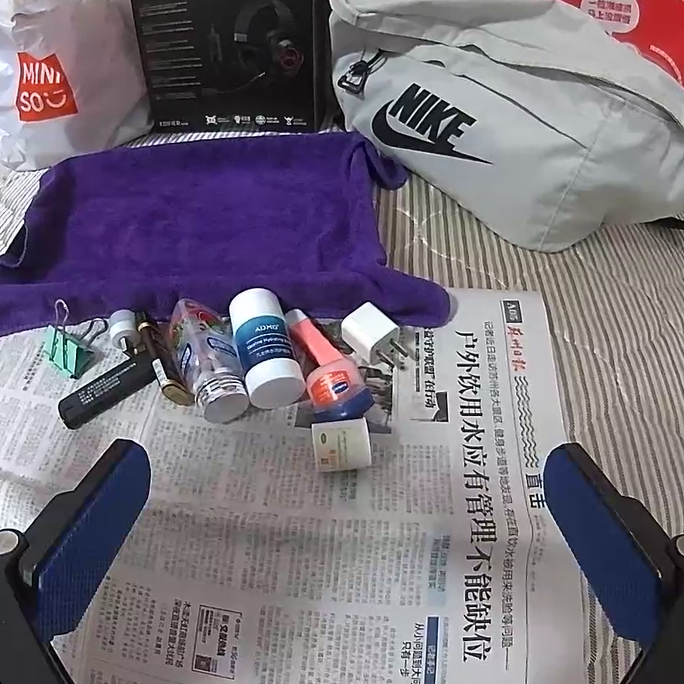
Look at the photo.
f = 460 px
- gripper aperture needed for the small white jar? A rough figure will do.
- about 31 millimetres
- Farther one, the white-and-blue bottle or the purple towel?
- the purple towel
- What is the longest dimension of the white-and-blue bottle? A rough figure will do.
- about 81 millimetres
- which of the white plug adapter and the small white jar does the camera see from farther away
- the white plug adapter
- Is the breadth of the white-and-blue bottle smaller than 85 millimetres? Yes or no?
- yes
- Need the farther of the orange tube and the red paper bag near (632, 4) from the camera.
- the red paper bag
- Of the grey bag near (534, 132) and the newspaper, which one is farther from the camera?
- the grey bag
